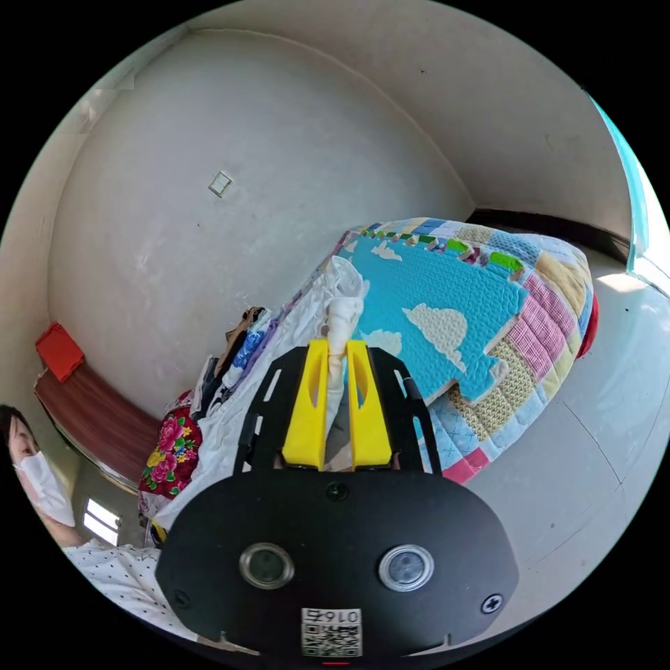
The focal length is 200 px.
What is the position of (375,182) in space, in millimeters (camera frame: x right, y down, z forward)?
(294, -1268, 1239)

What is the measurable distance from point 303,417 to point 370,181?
5.747 ft

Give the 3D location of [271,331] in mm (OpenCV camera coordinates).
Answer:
(-437, -77, 1251)

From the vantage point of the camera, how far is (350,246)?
919 millimetres

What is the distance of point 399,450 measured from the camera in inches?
2.40

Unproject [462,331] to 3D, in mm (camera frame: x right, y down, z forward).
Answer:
(176, -18, 248)

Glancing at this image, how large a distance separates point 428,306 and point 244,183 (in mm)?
1483

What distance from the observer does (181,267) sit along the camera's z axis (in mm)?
1129

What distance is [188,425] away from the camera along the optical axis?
48.14 inches

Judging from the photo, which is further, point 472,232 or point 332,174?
point 332,174

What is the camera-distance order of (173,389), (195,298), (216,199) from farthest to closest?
(173,389) → (195,298) → (216,199)

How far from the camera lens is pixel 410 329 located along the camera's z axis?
0.323m

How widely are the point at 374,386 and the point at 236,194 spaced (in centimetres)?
158.1

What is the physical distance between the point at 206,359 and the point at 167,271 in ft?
2.607

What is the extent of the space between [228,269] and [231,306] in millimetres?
276

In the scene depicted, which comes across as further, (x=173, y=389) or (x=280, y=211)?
(x=173, y=389)

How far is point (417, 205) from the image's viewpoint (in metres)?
1.406

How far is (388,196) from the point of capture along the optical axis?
1.317 metres

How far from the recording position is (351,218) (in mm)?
1327

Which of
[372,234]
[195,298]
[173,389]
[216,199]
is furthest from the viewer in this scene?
[173,389]

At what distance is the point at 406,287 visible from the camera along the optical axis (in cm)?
39.4

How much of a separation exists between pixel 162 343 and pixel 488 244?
2.079 m
